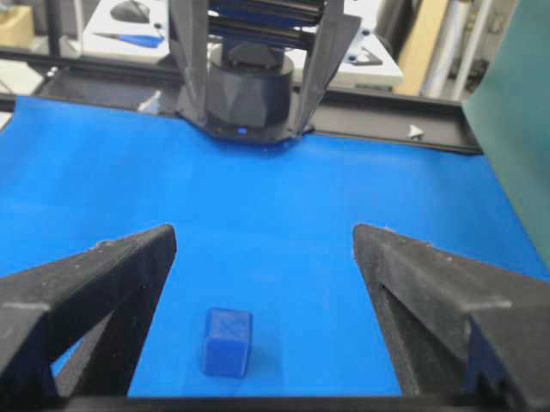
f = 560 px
The 3D distance between the point at <377, 235> and the point at <97, 379> comes to 3 inches.
The distance between the lens and the block seen at <228, 341> is 17 inches.
The depth of the point at <230, 190> is 27 inches.
Between the point at <479, 307> and the block seen at <228, 341>, the distance is 14 inches.
Relative to the camera, the point at <377, 235> sits at a depth of 6 inches.
In the real scene, the point at <230, 190> and the point at <528, 345> are separated by 24 inches, point to point.
